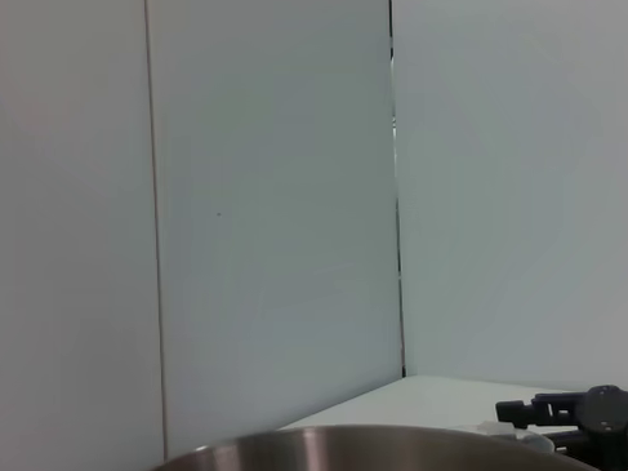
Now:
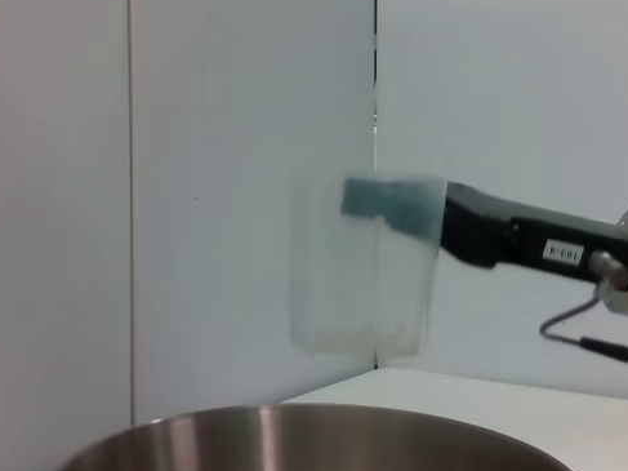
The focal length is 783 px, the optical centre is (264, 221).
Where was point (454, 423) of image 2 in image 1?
[506, 443]
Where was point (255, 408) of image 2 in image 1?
[298, 431]
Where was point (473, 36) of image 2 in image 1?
[493, 37]
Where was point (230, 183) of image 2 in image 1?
[253, 195]
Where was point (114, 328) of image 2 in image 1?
[143, 346]
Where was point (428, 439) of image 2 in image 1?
[480, 460]
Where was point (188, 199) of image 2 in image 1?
[213, 212]
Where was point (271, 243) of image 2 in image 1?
[295, 253]
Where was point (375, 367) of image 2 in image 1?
[404, 374]
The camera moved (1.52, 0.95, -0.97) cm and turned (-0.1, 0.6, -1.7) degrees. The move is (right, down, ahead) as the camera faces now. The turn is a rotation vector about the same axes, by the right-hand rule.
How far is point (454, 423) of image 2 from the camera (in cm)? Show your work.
Same point in image 1: (506, 443)
Lens distortion: small
With the camera's turn undone = (506, 443) rotated by (0.1, -0.6, 1.7) degrees = (490, 448)
Disparity in x = 490 − 454 = 36 px
Pixels from centre = 490 − 264 = 226 px
Depth = (focal length × move right − pixels from centre × move ahead) ÷ disparity = (783 × 1.52 − 226 × (-0.97)) ÷ 36 = (1190.16 − (-219.22)) ÷ 36 = 1409.38 ÷ 36 = 39.1 cm
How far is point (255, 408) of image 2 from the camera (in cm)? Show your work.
Same point in image 1: (298, 431)
Lens distortion: small
With the camera's turn undone = (298, 431) rotated by (0.1, -0.6, 1.7) degrees = (284, 430)
Disparity in x = 284 − 255 = 29 px
Pixels from centre = 284 − 264 = 20 px
Depth = (focal length × move right − pixels from centre × move ahead) ÷ disparity = (783 × 1.52 − 20 × (-0.97)) ÷ 29 = (1190.16 − (-19.4)) ÷ 29 = 1209.56 ÷ 29 = 41.7 cm
